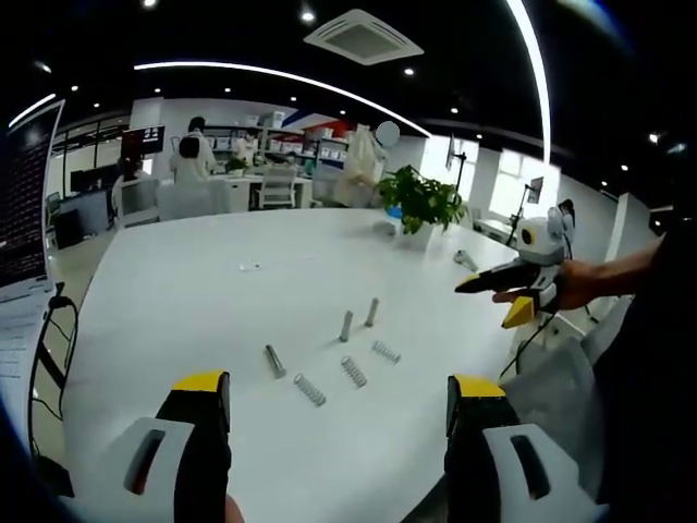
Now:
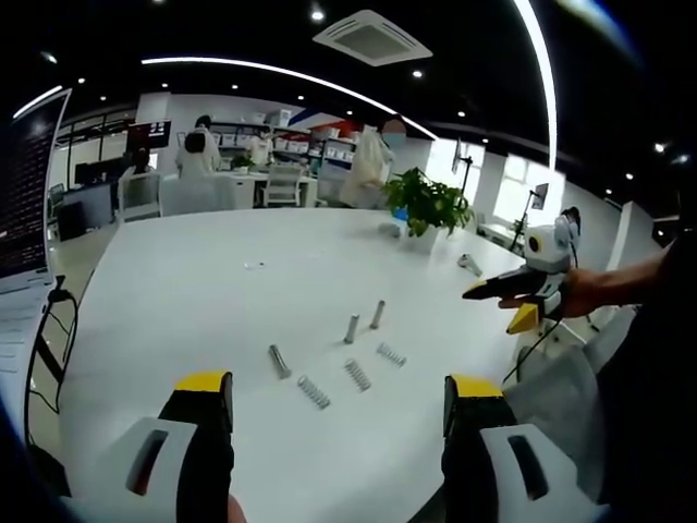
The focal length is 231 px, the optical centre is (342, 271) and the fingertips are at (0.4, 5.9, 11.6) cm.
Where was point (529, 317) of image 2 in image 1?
[525, 310]
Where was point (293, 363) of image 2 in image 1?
[288, 362]
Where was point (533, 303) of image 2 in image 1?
[528, 296]
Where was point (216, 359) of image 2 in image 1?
[212, 360]
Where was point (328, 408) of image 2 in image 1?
[324, 405]
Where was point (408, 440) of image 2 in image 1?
[406, 437]
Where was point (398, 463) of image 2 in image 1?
[395, 460]
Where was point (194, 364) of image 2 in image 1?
[191, 366]
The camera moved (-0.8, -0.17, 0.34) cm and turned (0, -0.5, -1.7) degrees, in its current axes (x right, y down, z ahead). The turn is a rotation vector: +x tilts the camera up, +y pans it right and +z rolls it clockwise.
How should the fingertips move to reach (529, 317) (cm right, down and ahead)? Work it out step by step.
Match in image 1: (525, 310)
Lens distortion: too large to triangulate
Depth by eye ≈ 20.2 cm
Right of the camera ≈ 22.1 cm
Down from the camera ≈ 5.4 cm
From the fingertips = (right, down, depth) - fingertips = (22.1, 5.4, 20.2) - (0.4, 5.9, 11.6) = (21.7, -0.5, 8.6) cm
Would the fingertips close on that exact spot? no
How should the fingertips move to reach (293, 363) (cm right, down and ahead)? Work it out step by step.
Match in image 1: (288, 362)
Lens distortion: small
Without the rotation = (288, 362) rotated by (0, 0.5, 1.7) degrees = (287, 360)
Shift in x = 287 - 293 = -6 px, too small to triangulate
Depth by eye ≈ 31.4 cm
Right of the camera ≈ -7.2 cm
Down from the camera ≈ 13.4 cm
From the fingertips = (right, down, depth) - fingertips = (-7.2, 13.4, 31.4) - (0.4, 5.9, 11.6) = (-7.6, 7.5, 19.8) cm
Would the fingertips close on that exact spot? no
